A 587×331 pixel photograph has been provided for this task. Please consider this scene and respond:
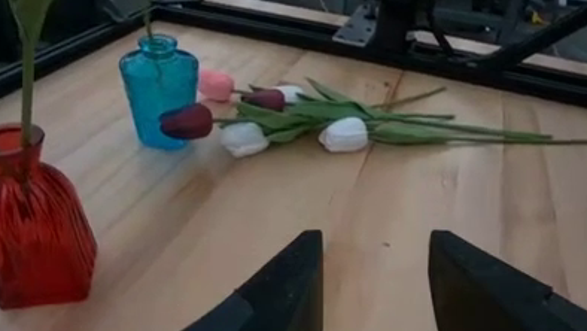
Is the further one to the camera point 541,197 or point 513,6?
point 513,6

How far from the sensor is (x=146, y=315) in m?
0.324

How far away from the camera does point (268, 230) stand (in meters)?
0.396

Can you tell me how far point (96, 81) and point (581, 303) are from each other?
0.557 metres

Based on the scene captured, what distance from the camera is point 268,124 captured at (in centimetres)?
47.8

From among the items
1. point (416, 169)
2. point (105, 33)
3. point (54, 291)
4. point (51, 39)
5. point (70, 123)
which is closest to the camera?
point (54, 291)

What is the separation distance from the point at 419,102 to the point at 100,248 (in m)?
0.405

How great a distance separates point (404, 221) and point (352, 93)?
24.6 centimetres

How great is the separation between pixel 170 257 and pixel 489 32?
2879mm

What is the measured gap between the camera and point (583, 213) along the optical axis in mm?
432

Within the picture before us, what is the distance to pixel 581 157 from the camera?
516mm

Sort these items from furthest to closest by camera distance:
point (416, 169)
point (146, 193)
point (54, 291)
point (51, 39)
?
1. point (51, 39)
2. point (416, 169)
3. point (146, 193)
4. point (54, 291)

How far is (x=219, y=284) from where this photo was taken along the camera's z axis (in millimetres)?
347

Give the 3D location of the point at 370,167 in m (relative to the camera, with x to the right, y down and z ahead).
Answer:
(0.077, 0.002, 0.477)

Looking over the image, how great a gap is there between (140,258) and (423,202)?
0.804ft

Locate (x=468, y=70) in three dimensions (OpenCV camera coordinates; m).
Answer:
(0.243, -0.131, 0.652)

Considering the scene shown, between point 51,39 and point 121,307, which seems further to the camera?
point 51,39

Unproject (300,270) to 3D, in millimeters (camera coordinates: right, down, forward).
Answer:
(1, 18, 83)

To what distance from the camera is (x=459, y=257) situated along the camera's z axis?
87 mm

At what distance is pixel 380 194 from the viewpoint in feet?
1.447

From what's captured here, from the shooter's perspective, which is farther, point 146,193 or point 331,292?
point 146,193

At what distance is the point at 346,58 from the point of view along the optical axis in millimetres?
700

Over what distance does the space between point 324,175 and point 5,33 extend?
2.434 meters
